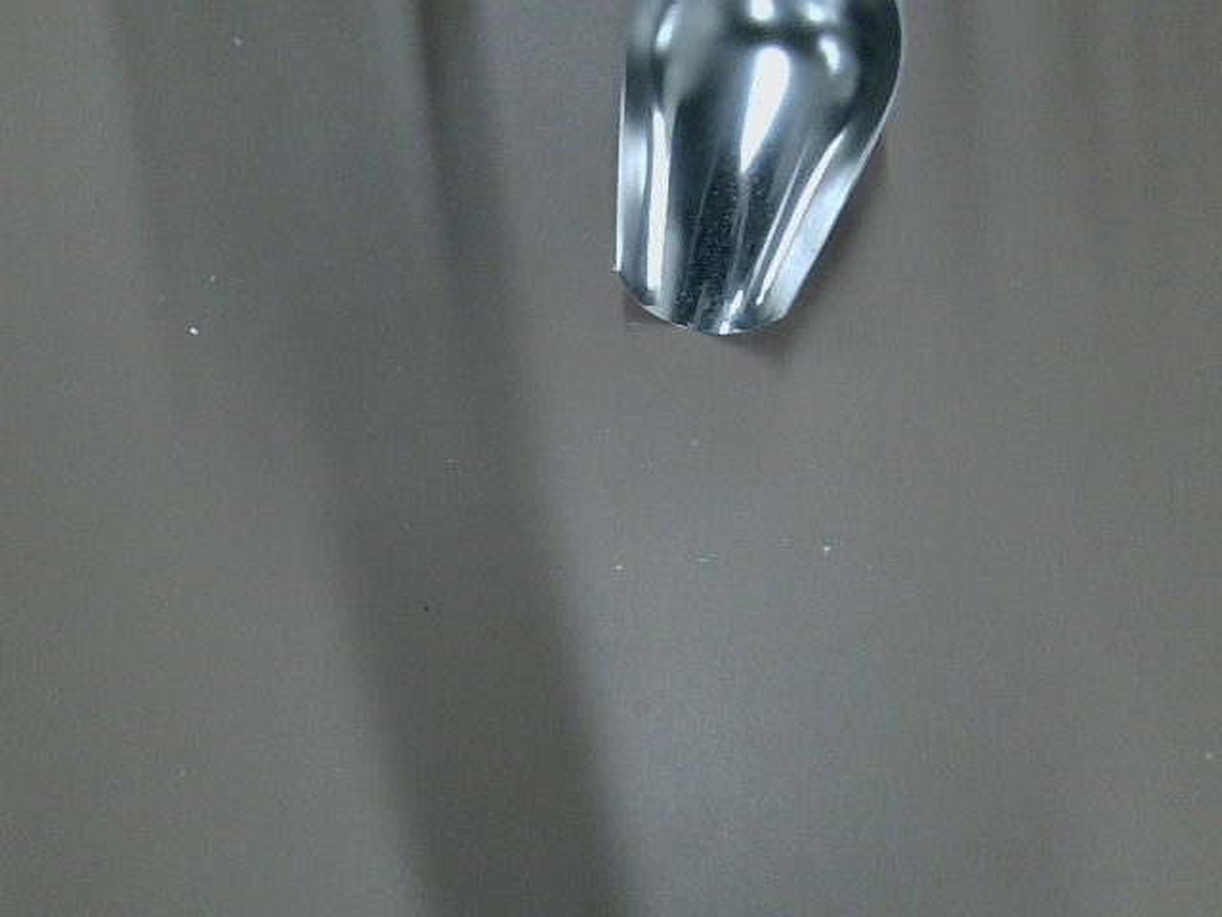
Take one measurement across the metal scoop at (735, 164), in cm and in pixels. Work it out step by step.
Real span ~ 8.9 cm
Opposite edges: (619, 160), (861, 169)
Apparent span = sqrt((861 - 619)**2 + (169 - 160)**2) = 242 px
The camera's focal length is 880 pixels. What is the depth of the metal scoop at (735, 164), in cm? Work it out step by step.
Distance = focal length * real span / apparent span = 880 * 8.9 / 242 = 32.4 cm
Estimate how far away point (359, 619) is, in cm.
37.2
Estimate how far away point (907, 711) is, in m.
0.36
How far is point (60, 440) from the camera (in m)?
0.37
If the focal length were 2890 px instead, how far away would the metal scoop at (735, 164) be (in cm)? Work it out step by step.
Distance = focal length * real span / apparent span = 2890 * 8.9 / 242 = 106.3 cm
